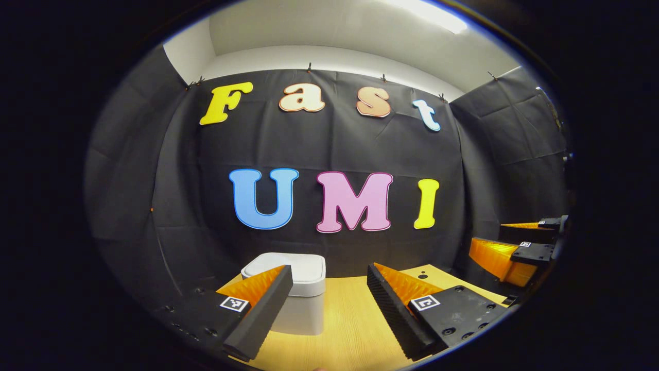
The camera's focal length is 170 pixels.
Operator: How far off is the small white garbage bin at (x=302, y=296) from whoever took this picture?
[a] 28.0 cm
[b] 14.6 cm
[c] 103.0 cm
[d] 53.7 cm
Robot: [a] 28.0 cm
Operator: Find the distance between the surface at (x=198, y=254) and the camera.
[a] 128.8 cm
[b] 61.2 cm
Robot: [b] 61.2 cm
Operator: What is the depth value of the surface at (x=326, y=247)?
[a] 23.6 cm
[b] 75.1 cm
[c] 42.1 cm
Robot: [b] 75.1 cm
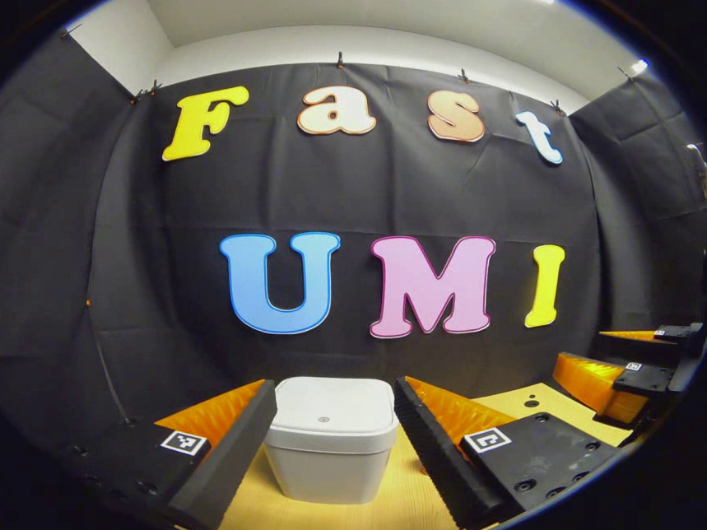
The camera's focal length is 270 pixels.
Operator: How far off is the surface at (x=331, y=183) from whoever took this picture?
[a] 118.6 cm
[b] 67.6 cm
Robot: [b] 67.6 cm
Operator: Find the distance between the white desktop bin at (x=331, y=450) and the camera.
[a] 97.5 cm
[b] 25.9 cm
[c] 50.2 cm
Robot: [b] 25.9 cm
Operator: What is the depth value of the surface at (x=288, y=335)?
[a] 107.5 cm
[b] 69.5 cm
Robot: [b] 69.5 cm
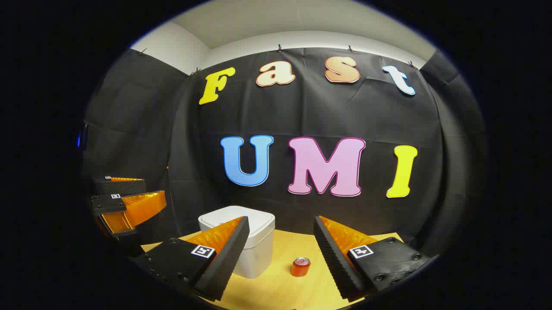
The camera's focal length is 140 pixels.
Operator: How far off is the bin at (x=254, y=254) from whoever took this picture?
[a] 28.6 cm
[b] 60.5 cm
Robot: [a] 28.6 cm
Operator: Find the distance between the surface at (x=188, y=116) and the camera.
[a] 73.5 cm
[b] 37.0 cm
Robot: [a] 73.5 cm
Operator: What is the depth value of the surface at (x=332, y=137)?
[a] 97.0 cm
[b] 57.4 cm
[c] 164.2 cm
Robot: [b] 57.4 cm
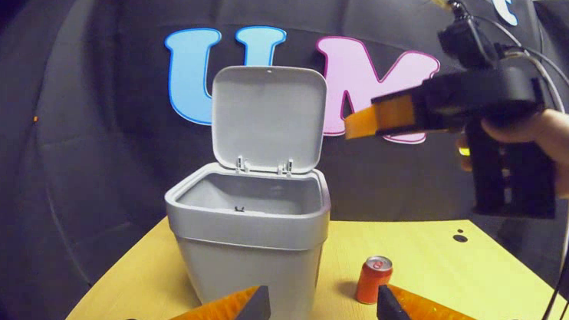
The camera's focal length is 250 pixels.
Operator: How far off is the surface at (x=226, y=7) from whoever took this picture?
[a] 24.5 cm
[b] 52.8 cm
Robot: [b] 52.8 cm
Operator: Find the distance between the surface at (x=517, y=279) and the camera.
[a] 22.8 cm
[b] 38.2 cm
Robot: [b] 38.2 cm
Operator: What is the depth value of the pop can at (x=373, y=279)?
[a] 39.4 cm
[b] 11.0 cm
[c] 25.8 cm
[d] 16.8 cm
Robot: [a] 39.4 cm
